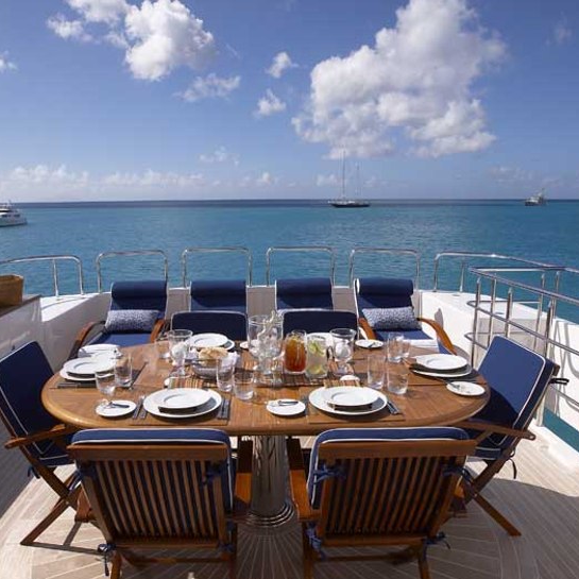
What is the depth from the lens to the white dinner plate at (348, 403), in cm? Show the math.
Opposite edges: (308, 401), (388, 401)
Real size across the view ≈ 31.1 cm
Apparent size = 388 - 308 = 80 px
Focal length ≈ 460 px
Depth = focal length × real size / apparent size = 460 × 31.1 / 80 = 178.8 cm
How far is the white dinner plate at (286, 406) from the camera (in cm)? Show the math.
Opposite edges: (265, 408), (306, 408)
Real size across the view ≈ 15.9 cm
Apparent size = 306 - 265 = 41 px
Depth = focal length × real size / apparent size = 460 × 15.9 / 41 = 178.4 cm
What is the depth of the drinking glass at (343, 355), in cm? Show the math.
Opposite edges: (343, 328), (343, 375)
Real size across the view ≈ 22.2 cm
Apparent size = 375 - 328 = 47 px
Depth = focal length × real size / apparent size = 460 × 22.2 / 47 = 217.3 cm
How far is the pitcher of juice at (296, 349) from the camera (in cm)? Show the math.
Opposite edges: (295, 330), (294, 373)
Real size across the view ≈ 20.1 cm
Apparent size = √((295 - 294)² + (373 - 330)²) = 43 px
Depth = focal length × real size / apparent size = 460 × 20.1 / 43 = 215.0 cm
